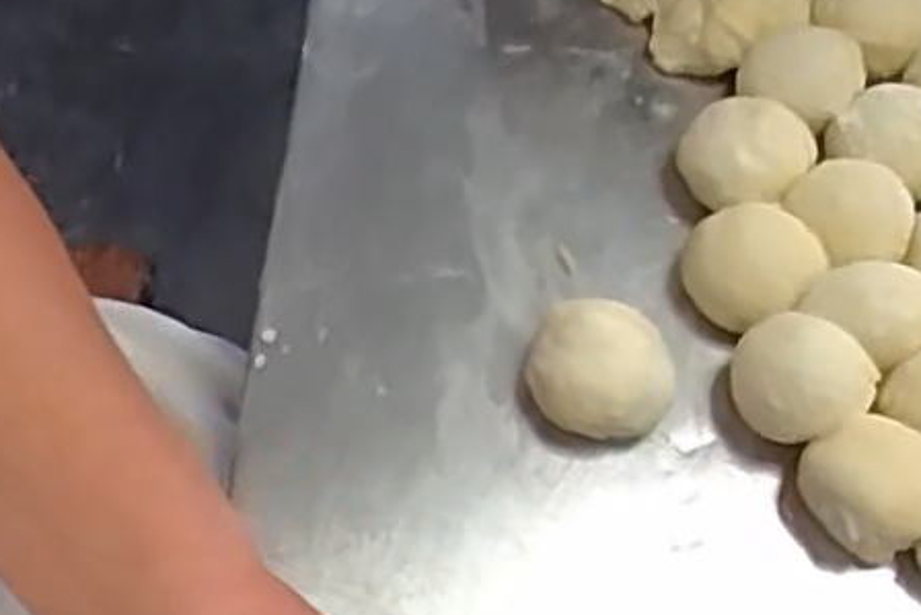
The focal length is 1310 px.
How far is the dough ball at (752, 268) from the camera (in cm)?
43.5
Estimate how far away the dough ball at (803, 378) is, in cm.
41.1
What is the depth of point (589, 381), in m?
0.40
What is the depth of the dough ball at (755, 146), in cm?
44.6
